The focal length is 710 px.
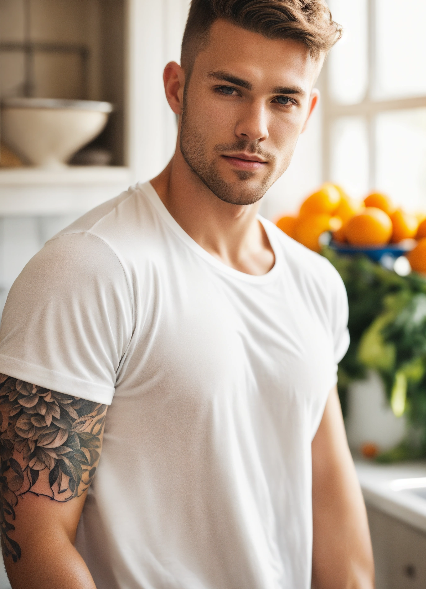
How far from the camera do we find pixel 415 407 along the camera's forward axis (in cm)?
158

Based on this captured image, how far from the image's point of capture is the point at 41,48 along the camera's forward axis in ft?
6.40

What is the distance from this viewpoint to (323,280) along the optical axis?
1.13 metres

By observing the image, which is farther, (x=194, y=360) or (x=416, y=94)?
(x=416, y=94)

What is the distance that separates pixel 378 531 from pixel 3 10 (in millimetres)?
1613

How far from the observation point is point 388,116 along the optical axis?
2106 millimetres

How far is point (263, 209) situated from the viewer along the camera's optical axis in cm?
213

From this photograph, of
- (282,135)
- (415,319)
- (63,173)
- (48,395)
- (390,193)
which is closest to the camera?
(48,395)

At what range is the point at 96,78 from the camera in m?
2.02

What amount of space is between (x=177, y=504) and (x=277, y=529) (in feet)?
0.63

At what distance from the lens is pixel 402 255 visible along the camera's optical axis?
1.69 metres

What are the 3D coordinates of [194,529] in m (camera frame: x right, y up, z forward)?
(-0.02, -0.31, 0.94)

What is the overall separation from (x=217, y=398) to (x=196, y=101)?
40 cm

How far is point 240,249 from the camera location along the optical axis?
1.06m

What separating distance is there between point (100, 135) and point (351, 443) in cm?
110

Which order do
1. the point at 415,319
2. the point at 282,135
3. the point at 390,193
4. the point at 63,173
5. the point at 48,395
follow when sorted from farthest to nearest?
the point at 390,193, the point at 63,173, the point at 415,319, the point at 282,135, the point at 48,395

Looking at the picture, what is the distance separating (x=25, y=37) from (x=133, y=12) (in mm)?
322

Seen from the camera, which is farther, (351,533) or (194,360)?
(351,533)

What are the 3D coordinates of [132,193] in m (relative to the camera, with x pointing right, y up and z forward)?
(-0.12, 0.15, 1.01)

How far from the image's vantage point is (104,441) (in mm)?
905

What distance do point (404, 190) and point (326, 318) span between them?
1.12 metres

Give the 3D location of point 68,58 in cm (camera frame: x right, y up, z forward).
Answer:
(-41, 67, 199)

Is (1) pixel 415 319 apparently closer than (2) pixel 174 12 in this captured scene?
Yes
